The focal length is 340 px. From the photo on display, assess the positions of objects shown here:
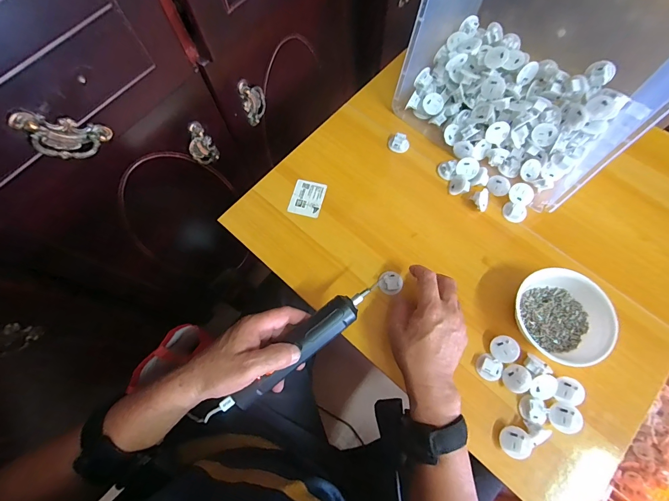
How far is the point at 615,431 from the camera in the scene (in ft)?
1.308

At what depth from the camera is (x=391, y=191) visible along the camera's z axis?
0.528 metres

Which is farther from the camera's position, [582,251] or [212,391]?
[582,251]

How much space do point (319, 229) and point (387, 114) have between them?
0.234 m

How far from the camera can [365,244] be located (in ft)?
1.650

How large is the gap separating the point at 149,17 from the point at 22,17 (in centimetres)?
11.1

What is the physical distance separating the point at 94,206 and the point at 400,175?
1.423 feet

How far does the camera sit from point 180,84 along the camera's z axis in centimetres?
42.9

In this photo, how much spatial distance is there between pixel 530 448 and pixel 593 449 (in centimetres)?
8.0

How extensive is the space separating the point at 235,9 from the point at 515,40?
1.301 ft

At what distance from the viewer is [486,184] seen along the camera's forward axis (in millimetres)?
507

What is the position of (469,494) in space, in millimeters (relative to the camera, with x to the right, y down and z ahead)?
(131, 238, 329)

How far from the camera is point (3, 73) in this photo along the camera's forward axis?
289 mm

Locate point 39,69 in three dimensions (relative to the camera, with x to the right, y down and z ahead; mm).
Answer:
(-266, -164, 305)

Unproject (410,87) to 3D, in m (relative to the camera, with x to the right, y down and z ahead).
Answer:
(0.119, -0.254, 0.527)

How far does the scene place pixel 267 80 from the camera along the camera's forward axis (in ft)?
1.809

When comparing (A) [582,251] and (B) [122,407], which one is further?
(A) [582,251]

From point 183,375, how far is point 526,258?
462 millimetres

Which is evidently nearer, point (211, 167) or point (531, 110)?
point (531, 110)

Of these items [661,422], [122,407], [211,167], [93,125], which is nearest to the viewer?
[122,407]

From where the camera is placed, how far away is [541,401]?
413 mm

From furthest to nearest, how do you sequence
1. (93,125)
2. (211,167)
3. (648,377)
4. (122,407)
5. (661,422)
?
(661,422)
(211,167)
(648,377)
(93,125)
(122,407)

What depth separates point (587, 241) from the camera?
0.505 meters
